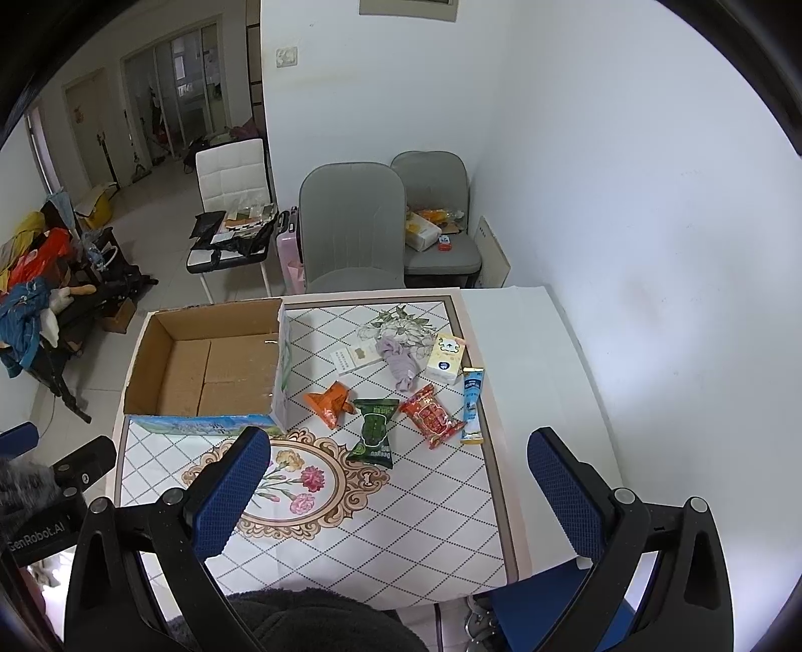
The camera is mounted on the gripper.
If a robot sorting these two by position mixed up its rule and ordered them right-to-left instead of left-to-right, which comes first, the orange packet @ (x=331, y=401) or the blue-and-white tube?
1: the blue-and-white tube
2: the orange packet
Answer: 1
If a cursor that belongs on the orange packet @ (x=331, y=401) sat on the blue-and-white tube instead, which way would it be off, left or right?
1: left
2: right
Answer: 2
